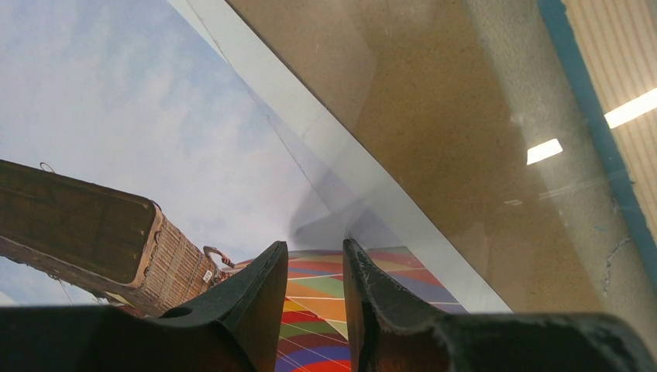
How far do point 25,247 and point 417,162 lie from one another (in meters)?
0.251

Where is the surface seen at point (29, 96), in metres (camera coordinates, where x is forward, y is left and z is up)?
(0.159, 0.147, 0.045)

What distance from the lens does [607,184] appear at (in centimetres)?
11.2

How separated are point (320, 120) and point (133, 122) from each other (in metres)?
0.089

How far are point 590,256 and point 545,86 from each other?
0.229 feet

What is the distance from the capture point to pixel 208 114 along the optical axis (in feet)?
0.455

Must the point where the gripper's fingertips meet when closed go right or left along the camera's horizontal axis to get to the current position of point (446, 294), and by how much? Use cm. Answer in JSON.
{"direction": "right", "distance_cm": 5.9}

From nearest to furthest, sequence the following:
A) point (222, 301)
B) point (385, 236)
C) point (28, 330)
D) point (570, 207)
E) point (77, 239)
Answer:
point (28, 330)
point (222, 301)
point (570, 207)
point (385, 236)
point (77, 239)

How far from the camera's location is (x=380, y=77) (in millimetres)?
115

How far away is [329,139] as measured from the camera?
0.130m

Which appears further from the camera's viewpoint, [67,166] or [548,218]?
[67,166]

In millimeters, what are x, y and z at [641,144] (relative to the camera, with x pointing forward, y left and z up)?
(104, -98, 14)

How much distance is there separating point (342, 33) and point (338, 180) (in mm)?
56

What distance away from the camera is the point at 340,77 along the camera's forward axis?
0.388 feet

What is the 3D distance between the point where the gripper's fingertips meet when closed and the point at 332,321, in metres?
0.055

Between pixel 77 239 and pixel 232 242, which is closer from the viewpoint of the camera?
pixel 232 242

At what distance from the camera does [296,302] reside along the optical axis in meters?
0.178

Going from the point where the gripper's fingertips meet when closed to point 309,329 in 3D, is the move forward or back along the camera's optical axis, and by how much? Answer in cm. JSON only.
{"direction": "forward", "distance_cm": 3.9}

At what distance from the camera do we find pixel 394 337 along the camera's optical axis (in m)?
0.045

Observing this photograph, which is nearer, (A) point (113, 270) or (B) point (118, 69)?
(B) point (118, 69)

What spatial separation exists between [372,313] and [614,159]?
10.0 centimetres

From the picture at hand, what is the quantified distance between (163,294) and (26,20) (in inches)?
5.99

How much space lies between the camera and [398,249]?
0.478 ft

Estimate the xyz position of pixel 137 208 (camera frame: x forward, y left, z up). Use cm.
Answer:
(17.5, 10.4, -1.0)

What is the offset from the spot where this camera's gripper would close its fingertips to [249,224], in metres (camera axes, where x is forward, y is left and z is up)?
(0.013, 0.033, 0.008)

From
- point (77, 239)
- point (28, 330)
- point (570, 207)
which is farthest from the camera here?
point (77, 239)

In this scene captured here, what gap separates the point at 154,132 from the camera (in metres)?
0.150
